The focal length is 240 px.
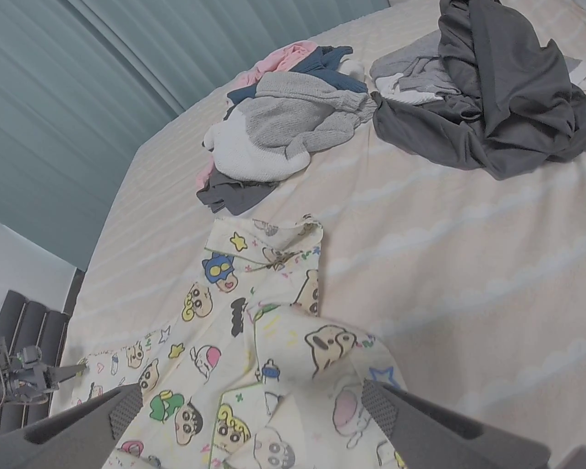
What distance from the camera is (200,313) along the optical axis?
0.831 feet

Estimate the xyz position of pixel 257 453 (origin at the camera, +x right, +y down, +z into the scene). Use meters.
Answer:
(-0.022, 0.188, 0.153)

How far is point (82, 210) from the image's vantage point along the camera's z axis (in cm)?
132.8

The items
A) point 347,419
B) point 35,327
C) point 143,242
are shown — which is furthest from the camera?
point 35,327

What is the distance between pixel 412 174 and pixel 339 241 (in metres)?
0.12

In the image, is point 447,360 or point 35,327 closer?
point 447,360

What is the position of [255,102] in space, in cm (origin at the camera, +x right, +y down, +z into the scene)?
(-5.4, -21.9, 36.9)

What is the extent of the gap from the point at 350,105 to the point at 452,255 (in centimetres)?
26.6

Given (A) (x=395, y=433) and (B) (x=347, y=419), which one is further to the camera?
(B) (x=347, y=419)

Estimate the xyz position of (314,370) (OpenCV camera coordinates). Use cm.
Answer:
(1.9, 9.8, 15.8)

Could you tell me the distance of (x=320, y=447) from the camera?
5.26 inches

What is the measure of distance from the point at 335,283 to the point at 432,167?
0.19 meters

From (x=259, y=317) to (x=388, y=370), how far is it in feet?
0.38

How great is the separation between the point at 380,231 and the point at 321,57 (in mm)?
317

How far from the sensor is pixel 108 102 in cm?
96.8

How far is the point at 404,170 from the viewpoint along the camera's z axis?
0.943 ft

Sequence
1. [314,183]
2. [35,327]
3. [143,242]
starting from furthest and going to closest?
[35,327] → [143,242] → [314,183]

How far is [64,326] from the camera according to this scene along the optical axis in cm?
118.9

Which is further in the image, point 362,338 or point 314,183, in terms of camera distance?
point 314,183

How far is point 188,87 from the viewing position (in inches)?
42.65

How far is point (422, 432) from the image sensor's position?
0.177ft

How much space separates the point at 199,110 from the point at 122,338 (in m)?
0.91

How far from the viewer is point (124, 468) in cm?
14.8
